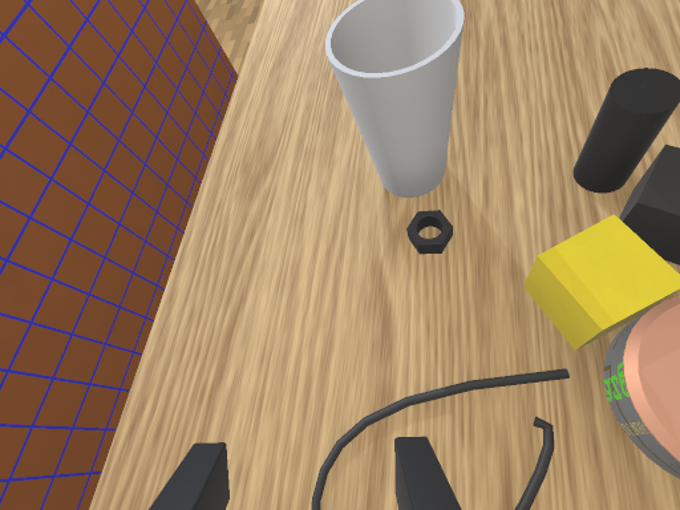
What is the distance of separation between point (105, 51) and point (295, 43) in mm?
281

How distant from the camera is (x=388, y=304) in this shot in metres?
0.247

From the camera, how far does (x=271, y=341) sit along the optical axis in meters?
0.257

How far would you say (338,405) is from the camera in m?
0.228

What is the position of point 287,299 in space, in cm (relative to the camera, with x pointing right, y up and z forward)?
(-3.7, -3.1, 26.8)

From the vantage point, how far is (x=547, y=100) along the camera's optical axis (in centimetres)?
28.4

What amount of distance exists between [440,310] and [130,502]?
0.742ft

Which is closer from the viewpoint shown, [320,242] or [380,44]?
[380,44]

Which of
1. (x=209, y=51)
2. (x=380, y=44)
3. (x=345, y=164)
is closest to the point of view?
(x=380, y=44)

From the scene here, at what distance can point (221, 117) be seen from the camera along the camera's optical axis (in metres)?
0.740

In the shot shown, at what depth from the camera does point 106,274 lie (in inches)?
19.70

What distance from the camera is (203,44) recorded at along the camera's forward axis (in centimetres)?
68.7

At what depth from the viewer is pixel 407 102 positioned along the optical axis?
0.623ft

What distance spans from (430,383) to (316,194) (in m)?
0.164

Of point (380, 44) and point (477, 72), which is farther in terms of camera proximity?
point (477, 72)

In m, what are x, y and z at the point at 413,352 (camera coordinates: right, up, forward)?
(0.045, -0.059, 0.230)

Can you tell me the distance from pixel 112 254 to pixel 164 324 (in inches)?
11.30

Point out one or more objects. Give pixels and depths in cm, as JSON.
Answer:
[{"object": "cylinder", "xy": [626, 128], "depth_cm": 19.6}, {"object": "cube", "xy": [599, 280], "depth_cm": 17.9}, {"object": "nut", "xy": [429, 222], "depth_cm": 25.9}, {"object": "cup", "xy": [405, 97], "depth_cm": 18.6}]
